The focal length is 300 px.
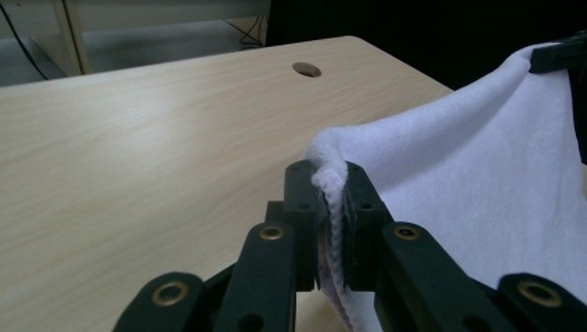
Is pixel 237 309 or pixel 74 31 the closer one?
pixel 237 309

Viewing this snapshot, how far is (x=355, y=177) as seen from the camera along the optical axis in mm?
96

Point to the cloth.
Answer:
(476,166)

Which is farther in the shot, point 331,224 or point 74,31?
point 74,31

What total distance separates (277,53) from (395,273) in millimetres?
493

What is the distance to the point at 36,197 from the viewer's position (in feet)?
0.731

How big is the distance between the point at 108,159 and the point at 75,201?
0.048m

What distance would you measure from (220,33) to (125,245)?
7.003ft

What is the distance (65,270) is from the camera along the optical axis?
192 mm

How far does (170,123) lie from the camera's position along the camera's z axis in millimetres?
317

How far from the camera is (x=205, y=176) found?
0.906 ft

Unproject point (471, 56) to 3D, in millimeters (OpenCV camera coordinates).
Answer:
(649, -397, 1076)

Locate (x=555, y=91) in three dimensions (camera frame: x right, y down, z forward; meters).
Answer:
(0.256, -0.071, 0.289)

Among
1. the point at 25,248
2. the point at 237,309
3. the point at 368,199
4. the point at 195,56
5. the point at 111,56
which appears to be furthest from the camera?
the point at 195,56

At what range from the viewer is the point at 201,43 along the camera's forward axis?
6.208ft

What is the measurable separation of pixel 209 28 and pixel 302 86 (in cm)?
194.1

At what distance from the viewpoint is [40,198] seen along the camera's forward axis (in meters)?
0.223

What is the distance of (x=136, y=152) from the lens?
27.6 cm
